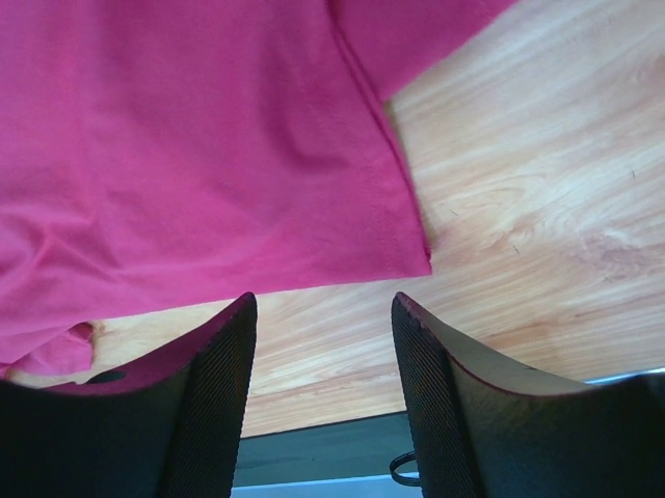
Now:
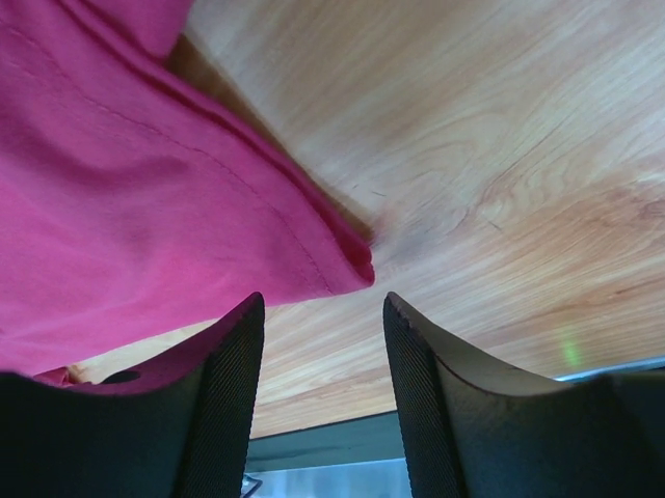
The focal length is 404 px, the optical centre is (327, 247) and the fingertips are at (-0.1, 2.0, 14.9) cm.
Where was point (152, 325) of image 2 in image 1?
[224, 289]
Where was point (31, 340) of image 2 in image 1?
[127, 281]
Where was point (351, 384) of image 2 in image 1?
[352, 380]
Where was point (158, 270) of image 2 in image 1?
[265, 240]
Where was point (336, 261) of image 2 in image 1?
[416, 251]
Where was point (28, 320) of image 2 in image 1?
[150, 258]
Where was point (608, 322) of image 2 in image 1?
[565, 340]
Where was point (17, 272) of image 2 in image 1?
[166, 217]
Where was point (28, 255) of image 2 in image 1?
[182, 206]
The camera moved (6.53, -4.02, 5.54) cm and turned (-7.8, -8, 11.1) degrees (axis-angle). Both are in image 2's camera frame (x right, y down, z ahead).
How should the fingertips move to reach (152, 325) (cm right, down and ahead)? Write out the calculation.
Match in image 1: (224, 289)
Lens distortion: small
Corrected for the turn = (224, 289) rotated by (7.8, 8, -11.1) degrees = (287, 247)
Shift in x = 287 − 152 = 135 px
Pixels from centre = 287 − 327 = -40 px
Depth = (focal length × move right − pixels from centre × move ahead) / shift = (404 × 6.53 − (-40) × 5.54) / 135 = (2638.12 − (-221.6)) / 135 = 2859.72 / 135 = 21.2 cm
Right of the camera = (x − centre x) × depth / focal length = (152 − 327) × 21.2 / 404 = -9.2 cm
Down from the camera = (y − centre y) × depth / focal length = (325 − 247) × 21.2 / 404 = 4.1 cm
From the fingertips = (right, down, depth) − fingertips = (-9.2, 4.1, 21.2) − (-0.1, 2.0, 14.9) = (-9.1, 2.1, 6.3) cm
Between the fingers? no
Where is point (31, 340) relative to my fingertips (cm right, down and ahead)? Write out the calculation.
Match in image 1: (127, 281)
Lens distortion: small
Corrected for the turn = (127, 281) rotated by (7.8, 8, -11.1) degrees = (198, 256)
Shift in x = 198 − 31 = 167 px
Pixels from centre = 198 − 327 = -129 px
Depth = (focal length × move right − pixels from centre × move ahead) / shift = (404 × 6.53 − (-129) × 5.54) / 167 = (2638.12 − (-714.66)) / 167 = 3352.78 / 167 = 20.1 cm
Right of the camera ≈ -15.0 cm
Down from the camera ≈ 4.7 cm
From the fingertips = (right, down, depth) − fingertips = (-15.0, 4.7, 20.1) − (-0.1, 2.0, 14.9) = (-14.9, 2.7, 5.2) cm
Between the fingers? no
